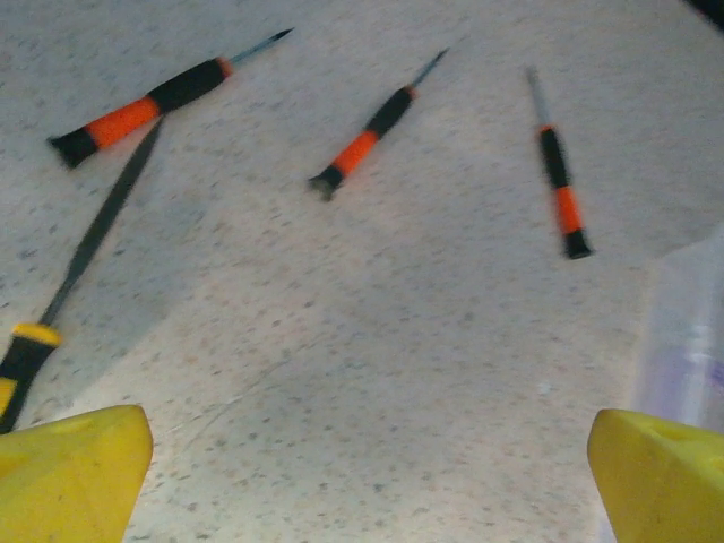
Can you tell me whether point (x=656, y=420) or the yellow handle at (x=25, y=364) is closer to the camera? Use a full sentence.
Point (x=656, y=420) and the yellow handle at (x=25, y=364) differ in depth, and the closer of them is point (x=656, y=420).
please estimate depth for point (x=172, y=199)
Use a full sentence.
Point (x=172, y=199) lies at roughly 8.5 inches from the camera.
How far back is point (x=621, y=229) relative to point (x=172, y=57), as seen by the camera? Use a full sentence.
Compared with point (x=172, y=57), point (x=621, y=229) is farther from the lens by 3.3 inches.
